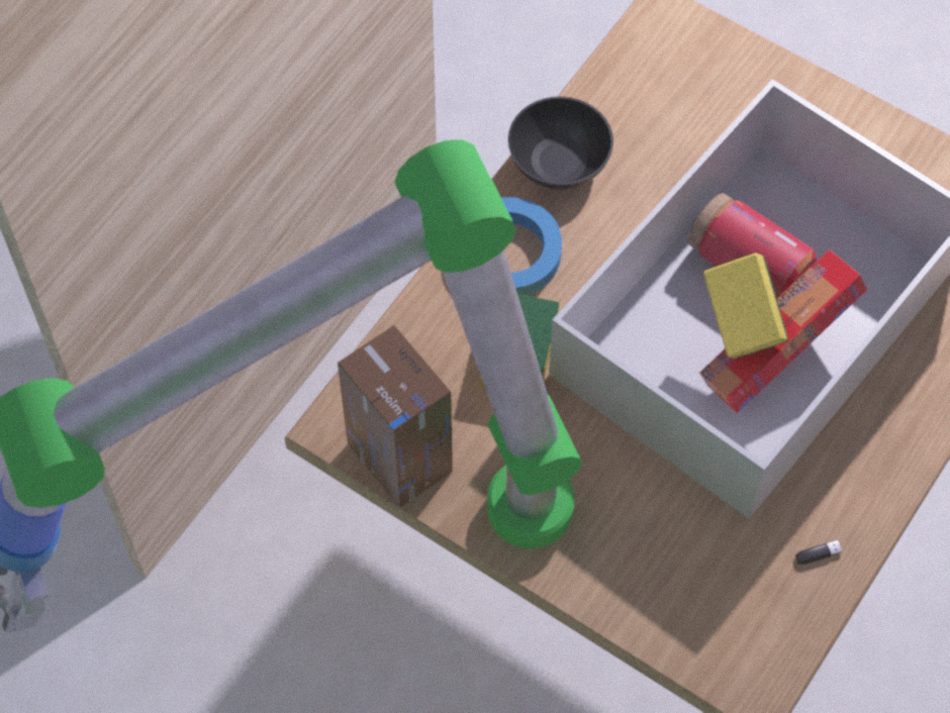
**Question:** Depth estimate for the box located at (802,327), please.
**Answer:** 2.05 m.

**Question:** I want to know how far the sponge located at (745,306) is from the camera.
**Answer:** 2.04 m.

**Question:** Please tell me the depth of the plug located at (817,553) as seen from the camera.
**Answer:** 2.02 m.

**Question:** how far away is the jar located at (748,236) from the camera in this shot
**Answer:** 2.11 m.

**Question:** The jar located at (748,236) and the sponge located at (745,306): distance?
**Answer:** 0.11 m.

